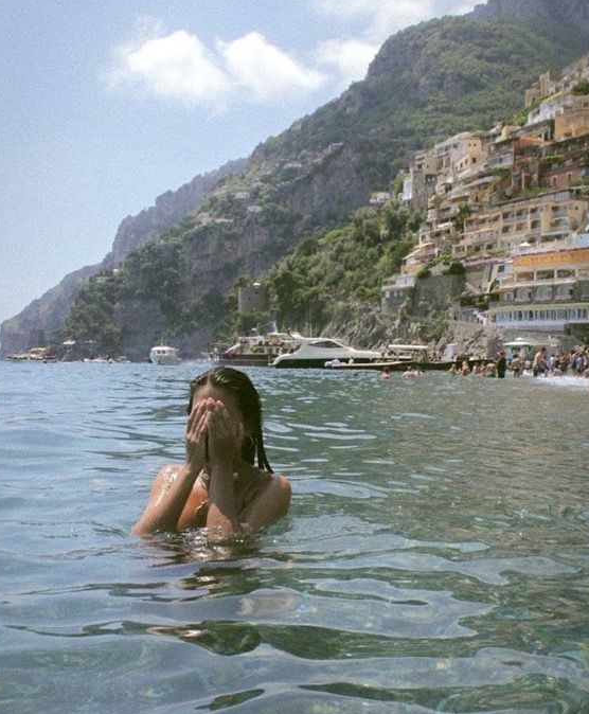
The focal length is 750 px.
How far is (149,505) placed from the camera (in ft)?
15.0

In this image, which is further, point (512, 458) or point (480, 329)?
point (480, 329)

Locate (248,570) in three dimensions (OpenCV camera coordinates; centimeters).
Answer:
(-23, 109, 381)

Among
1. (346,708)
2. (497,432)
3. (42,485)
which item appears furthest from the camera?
(497,432)

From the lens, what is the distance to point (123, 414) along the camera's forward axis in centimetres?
1528

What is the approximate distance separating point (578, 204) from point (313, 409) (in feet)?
214

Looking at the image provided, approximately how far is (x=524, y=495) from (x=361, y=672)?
4.15 metres

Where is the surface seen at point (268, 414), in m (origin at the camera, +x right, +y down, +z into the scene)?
(-0.52, 1.16, 15.01)

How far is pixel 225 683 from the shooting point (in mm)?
2488

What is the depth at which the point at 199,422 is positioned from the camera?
4122mm

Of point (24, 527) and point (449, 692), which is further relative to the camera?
point (24, 527)

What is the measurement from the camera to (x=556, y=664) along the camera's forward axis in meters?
2.71

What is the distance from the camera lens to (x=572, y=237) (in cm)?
6786

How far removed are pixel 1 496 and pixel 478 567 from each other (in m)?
4.06

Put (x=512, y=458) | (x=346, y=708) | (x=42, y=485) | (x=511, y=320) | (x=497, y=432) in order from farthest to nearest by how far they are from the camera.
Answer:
(x=511, y=320)
(x=497, y=432)
(x=512, y=458)
(x=42, y=485)
(x=346, y=708)

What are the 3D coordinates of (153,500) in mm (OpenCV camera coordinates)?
(-867, 880, 4592)

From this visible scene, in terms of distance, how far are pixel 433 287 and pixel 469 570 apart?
7771cm

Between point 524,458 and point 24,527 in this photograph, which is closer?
point 24,527

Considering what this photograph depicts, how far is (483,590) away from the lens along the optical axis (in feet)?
11.8

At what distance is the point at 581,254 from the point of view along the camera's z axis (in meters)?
62.1

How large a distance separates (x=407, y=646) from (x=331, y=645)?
0.29m

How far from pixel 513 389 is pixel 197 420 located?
26.6 metres

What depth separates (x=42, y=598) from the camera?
3.40 metres
